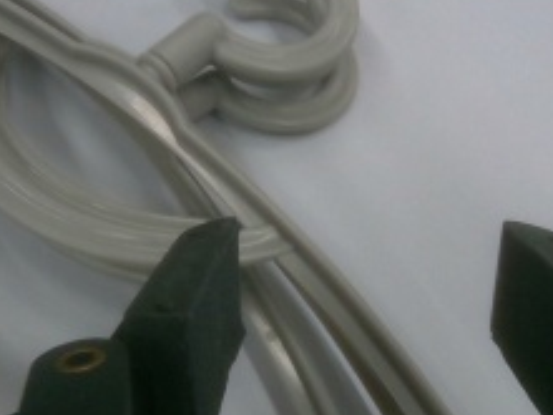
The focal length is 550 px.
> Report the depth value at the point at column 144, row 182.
Somewhere near 176 mm.
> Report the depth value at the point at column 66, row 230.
Somewhere near 144 mm.
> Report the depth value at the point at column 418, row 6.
Somewhere near 231 mm.
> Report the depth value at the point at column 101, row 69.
Somewhere near 166 mm.
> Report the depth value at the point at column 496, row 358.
Somewhere near 168 mm.
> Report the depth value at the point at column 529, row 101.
Somewhere near 218 mm.
